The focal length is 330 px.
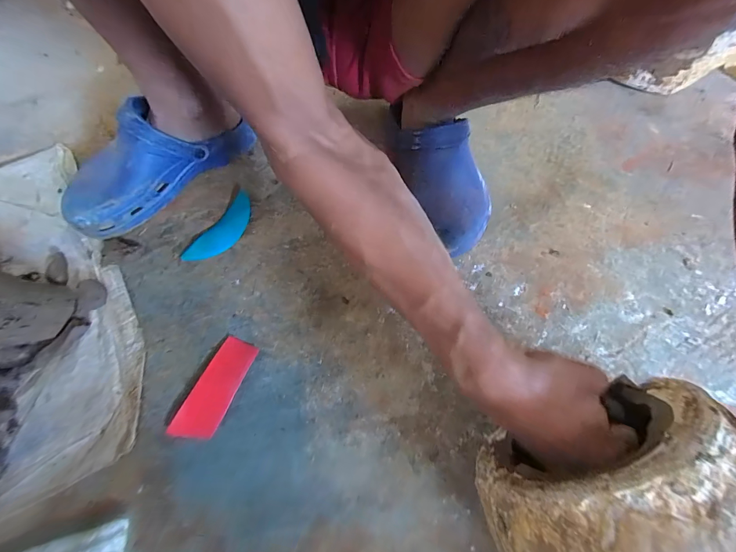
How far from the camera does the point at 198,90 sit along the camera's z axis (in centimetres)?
40.0

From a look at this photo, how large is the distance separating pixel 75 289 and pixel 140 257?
0.242ft

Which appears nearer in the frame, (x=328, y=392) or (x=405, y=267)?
(x=405, y=267)

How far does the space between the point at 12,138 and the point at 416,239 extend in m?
0.664

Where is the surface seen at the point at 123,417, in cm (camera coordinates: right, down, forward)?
(-25.6, 14.9, 34.5)

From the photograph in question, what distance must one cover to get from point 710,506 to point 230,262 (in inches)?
18.14

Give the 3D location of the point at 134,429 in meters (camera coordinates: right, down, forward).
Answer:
(-0.241, 0.159, 0.341)

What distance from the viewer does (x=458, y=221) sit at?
1.327ft

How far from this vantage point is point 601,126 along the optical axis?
1.799 feet

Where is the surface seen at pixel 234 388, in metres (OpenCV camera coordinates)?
(-0.146, 0.123, 0.359)

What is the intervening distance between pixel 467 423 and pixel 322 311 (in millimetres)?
207

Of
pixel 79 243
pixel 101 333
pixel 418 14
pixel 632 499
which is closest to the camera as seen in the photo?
pixel 632 499

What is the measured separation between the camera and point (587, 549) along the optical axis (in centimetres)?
18.6

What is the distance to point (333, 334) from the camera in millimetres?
395

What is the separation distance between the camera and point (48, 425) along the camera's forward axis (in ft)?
1.118

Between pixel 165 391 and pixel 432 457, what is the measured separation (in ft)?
0.974

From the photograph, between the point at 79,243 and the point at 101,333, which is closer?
the point at 101,333

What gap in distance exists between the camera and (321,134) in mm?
250

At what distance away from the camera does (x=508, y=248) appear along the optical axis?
0.446m

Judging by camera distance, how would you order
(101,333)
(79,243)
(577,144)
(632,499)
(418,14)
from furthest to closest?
(577,144) → (79,243) → (101,333) → (418,14) → (632,499)

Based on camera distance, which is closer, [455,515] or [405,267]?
[405,267]

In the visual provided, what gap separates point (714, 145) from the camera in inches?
20.97

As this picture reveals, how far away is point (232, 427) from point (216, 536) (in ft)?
0.306
